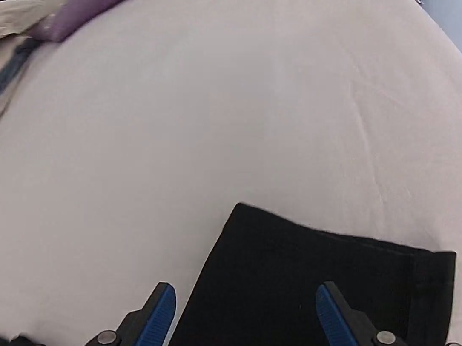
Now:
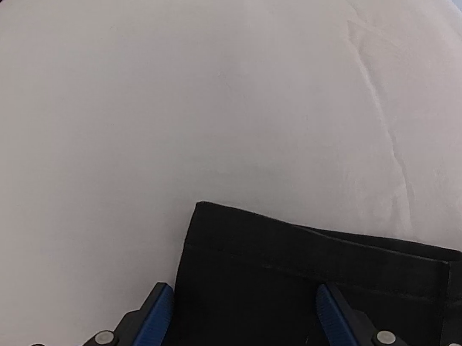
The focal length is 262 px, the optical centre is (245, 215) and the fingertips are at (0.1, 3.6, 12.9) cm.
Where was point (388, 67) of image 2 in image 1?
[379, 115]
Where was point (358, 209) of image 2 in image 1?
[344, 218]
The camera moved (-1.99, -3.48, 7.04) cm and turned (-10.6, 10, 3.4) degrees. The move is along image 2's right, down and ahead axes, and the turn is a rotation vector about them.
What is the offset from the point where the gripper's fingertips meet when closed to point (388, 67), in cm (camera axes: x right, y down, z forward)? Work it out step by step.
Match in image 1: (379, 115)
Lens distortion: too large to triangulate
Depth by eye: about 16.6 cm
Right of the camera: about 11.8 cm
Down from the camera: about -12.1 cm
Offset = (right, down, depth) - fingertips = (11.8, -12.1, 16.6) - (0.1, 3.6, 12.9) = (11.7, -15.7, 3.7) cm
Between the fingers? no
